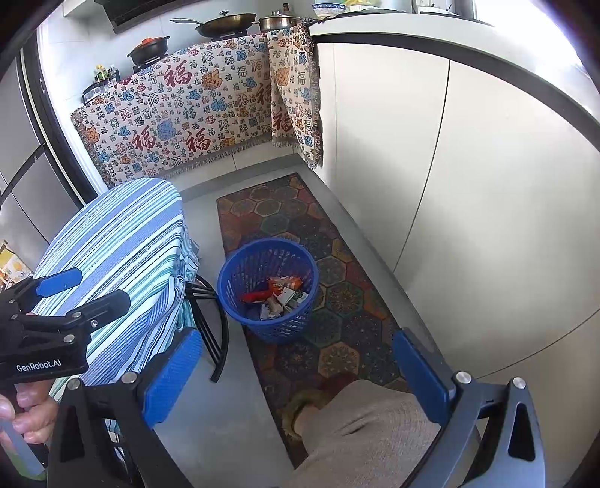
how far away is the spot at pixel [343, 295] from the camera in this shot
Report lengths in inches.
30.0 inches

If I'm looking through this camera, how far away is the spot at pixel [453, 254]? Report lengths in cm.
42.3 centimeters

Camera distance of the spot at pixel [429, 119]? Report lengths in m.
0.339 meters

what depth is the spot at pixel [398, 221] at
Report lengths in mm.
586 millimeters

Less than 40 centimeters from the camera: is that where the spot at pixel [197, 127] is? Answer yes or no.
No

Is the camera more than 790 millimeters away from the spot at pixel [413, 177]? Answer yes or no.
No

